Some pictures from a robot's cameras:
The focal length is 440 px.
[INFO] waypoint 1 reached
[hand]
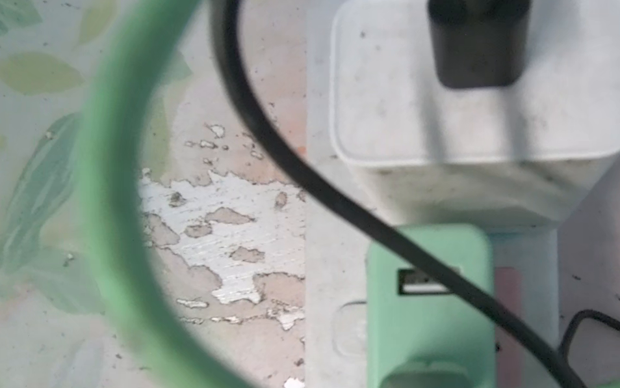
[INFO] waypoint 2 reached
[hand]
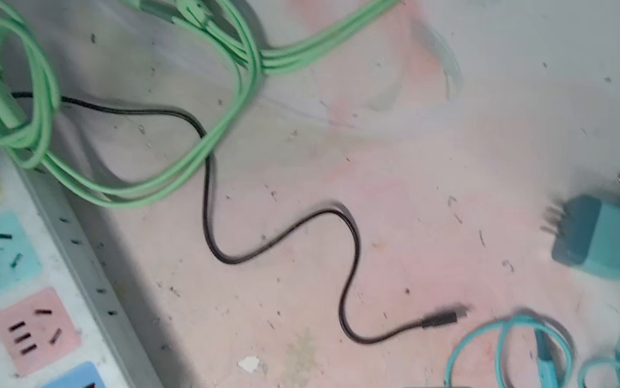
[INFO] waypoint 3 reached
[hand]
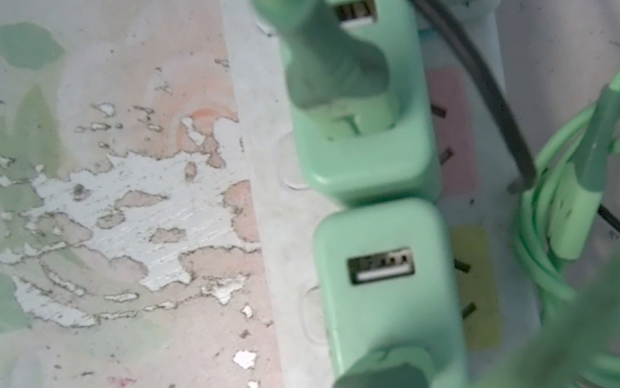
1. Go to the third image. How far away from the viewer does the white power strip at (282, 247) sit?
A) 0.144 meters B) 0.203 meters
A
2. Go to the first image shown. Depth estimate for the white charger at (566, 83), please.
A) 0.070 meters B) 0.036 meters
A
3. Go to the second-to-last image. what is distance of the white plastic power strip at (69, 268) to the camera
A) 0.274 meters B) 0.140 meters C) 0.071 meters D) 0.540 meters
A
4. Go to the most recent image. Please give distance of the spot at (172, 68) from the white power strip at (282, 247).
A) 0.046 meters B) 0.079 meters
B
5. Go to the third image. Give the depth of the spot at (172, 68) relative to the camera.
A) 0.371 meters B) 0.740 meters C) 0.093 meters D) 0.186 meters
D
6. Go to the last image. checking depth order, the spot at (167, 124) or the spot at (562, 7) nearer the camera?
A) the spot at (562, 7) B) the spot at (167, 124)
A
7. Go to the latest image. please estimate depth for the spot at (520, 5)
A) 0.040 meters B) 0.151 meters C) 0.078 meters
B
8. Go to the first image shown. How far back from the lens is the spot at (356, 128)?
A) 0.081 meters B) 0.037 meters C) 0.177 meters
A
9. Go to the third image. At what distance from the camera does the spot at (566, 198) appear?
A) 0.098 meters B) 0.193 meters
A
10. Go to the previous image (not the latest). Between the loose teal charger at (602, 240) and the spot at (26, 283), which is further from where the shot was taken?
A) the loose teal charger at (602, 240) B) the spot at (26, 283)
B
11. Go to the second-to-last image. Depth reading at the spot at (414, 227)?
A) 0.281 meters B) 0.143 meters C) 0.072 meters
A
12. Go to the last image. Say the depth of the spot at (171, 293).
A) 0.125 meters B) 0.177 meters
B
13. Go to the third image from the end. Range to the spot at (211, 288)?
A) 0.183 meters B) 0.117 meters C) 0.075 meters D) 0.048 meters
A
